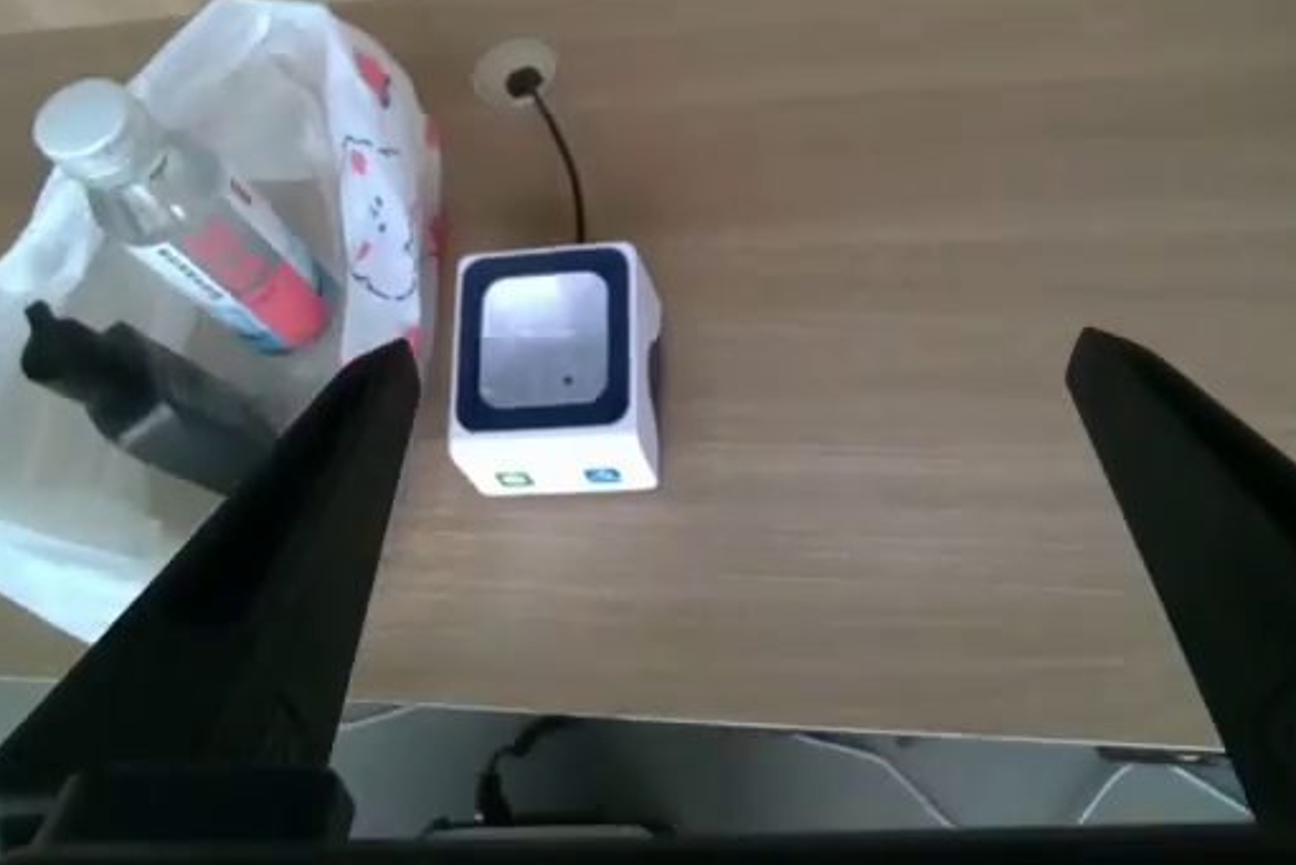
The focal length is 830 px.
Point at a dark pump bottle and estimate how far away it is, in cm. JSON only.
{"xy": [166, 412], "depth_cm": 37.7}
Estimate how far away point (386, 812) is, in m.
1.061
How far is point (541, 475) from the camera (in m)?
0.409
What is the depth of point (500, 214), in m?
0.508
